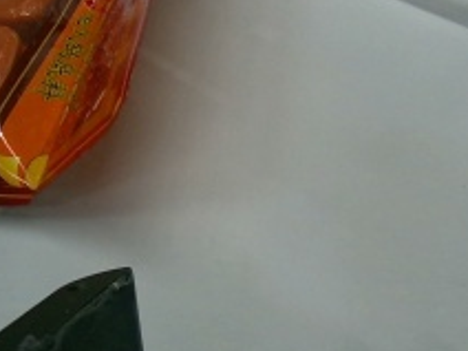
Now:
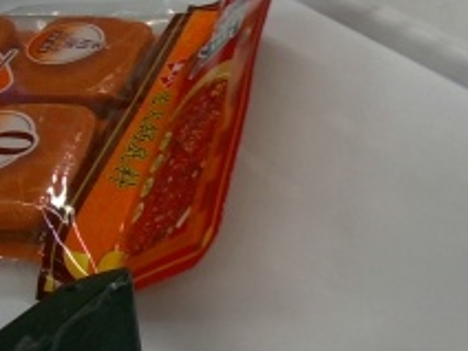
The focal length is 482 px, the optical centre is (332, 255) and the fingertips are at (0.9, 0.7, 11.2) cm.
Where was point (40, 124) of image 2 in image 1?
out of view
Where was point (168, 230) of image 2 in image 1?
[87, 115]
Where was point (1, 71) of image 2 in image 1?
out of view
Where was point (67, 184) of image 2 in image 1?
out of view
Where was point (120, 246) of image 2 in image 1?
[48, 150]
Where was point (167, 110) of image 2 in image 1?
[92, 30]
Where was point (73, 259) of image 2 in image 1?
[2, 165]
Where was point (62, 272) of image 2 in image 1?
out of view
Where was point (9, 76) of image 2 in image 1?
out of view
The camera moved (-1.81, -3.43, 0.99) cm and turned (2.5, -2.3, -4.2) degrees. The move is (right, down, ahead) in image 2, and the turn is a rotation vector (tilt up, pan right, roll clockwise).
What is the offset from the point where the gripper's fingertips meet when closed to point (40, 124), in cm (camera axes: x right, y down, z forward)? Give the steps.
Match in image 1: out of view, so can't triangulate
Depth by eye ≈ 19.1 cm
Right of the camera = (x - centre x) * depth / focal length = (40 - 332) * 19.1 / 482 = -11.6 cm
Down from the camera = (y - centre y) * depth / focal length = (124 - 255) * 19.1 / 482 = -5.2 cm
Offset = (right, down, depth) - fingertips = (-11.6, -5.2, 19.1) - (0.9, 0.7, 11.2) = (-12.5, -5.9, 7.9) cm
If I closed now, would that point be between the fingertips? no
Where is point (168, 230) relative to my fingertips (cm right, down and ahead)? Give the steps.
Match in image 1: (87, 115)
Lens distortion: small
Corrected for the turn = (87, 115) rotated by (-2.5, 2.3, 4.2) degrees = (123, 124)
Shift in y = 124 - 230 = -106 px
Pixels from centre = 124 - 255 = -131 px
Depth = (focal length * move down - pixels from centre * move ahead) / shift = (482 * (-3.43) - (-131) * 0.99) / (-106) = (-1653.26 - (-129.69)) / (-106) = -1523.57 / (-106) = 14.4 cm
Right of the camera = (x - centre x) * depth / focal length = (168 - 332) * 14.4 / 482 = -4.9 cm
Down from the camera = (y - centre y) * depth / focal length = (230 - 255) * 14.4 / 482 = -0.7 cm
Offset = (right, down, depth) - fingertips = (-4.9, -0.7, 14.4) - (0.9, 0.7, 11.2) = (-5.8, -1.4, 3.2) cm
If I closed now, would that point be between the fingertips? no
